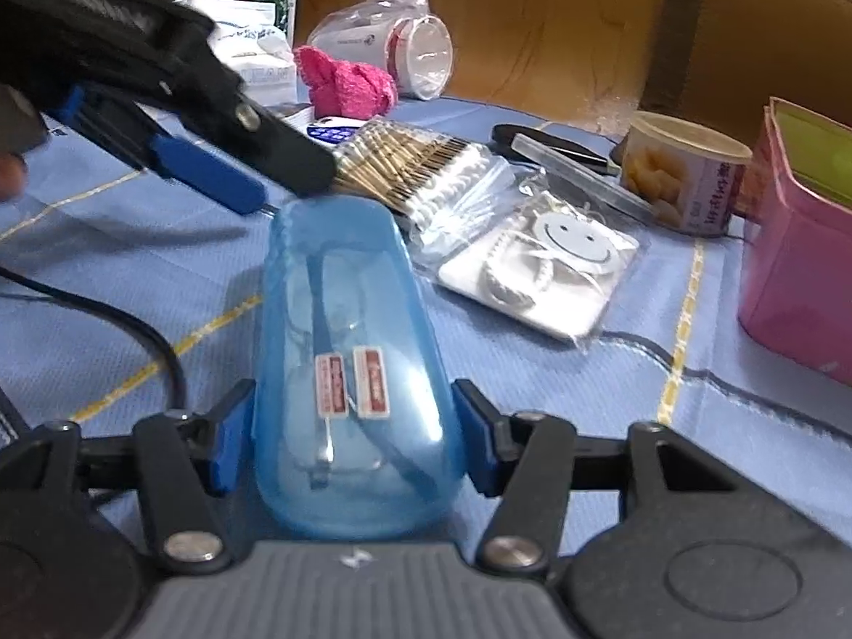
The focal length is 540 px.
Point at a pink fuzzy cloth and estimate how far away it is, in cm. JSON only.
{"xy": [352, 89], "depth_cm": 38.1}
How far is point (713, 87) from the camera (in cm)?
41.5
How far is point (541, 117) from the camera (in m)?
0.494
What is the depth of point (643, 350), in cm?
18.5
